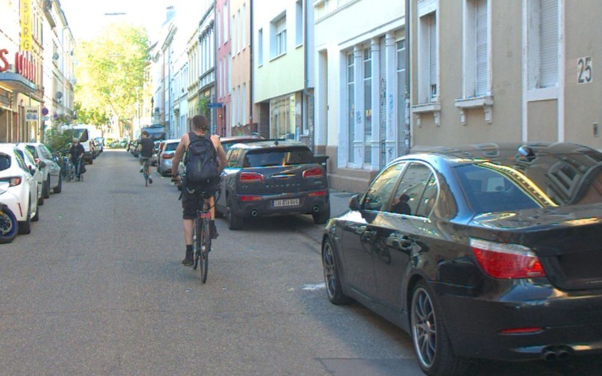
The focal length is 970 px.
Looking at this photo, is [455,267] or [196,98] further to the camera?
[196,98]

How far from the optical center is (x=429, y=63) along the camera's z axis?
1945 centimetres

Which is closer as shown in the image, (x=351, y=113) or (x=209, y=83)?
(x=351, y=113)

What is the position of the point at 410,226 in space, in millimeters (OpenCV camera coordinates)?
(797, 265, 7238)

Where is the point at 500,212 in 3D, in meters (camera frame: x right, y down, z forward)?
(1.24, 0.15, 6.19)

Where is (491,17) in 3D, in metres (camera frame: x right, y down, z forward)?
(3.06, -2.64, 15.87)

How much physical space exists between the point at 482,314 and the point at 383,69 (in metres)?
17.4

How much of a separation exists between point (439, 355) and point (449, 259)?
3.19 feet

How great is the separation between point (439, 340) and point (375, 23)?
16734 millimetres

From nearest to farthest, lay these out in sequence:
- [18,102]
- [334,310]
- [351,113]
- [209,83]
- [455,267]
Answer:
[455,267], [334,310], [351,113], [18,102], [209,83]

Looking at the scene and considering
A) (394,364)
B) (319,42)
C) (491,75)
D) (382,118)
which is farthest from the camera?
(319,42)

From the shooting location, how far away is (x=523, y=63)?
581 inches

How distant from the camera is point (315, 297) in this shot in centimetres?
982

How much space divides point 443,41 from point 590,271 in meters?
13.0

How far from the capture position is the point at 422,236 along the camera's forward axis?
6.87 meters

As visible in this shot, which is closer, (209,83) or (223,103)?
(223,103)

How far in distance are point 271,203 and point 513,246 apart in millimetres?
10474

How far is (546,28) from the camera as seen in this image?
47.3 feet

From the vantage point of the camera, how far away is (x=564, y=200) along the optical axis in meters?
6.04

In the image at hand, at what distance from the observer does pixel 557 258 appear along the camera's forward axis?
5799mm

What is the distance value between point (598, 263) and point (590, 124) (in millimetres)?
7226

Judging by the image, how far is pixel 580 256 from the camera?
232 inches

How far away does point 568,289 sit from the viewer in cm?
588
